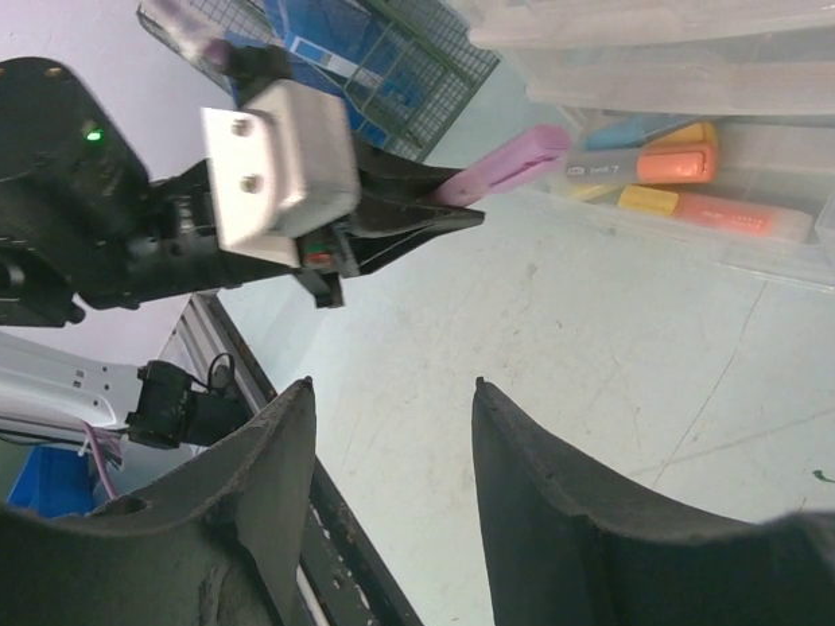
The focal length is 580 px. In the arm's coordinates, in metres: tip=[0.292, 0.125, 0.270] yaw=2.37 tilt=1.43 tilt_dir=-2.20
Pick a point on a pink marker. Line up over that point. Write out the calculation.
Pink marker: pixel (531, 154)
Going straight down, the gripper lands at: (727, 510)
Offset right in the picture: about 0.008 m (measured in the arm's xy plane; from this camera angle, the point appears left of the landing spot)
Offset up in the picture: about 0.126 m
Picture right, in the arm's axes = (cos(yaw), sin(yaw)) = (cos(2.37), sin(2.37)) = (-0.717, 0.697)
Picture up, in the arm's axes = (-sin(yaw), cos(yaw)) = (-0.697, -0.717)
Move = offset right * picture right + offset up * picture up = 0.008 * (-0.717, 0.697) + 0.126 * (-0.697, -0.717) = (-0.094, -0.085) m
Target = tip + move = (0.292, 0.125) + (-0.094, -0.085) = (0.198, 0.040) m
Distance to move = sqrt((-0.094)^2 + (-0.085)^2) = 0.127 m
Lined up before moving (within 0.02 m)? 0.127 >= 0.02, so no
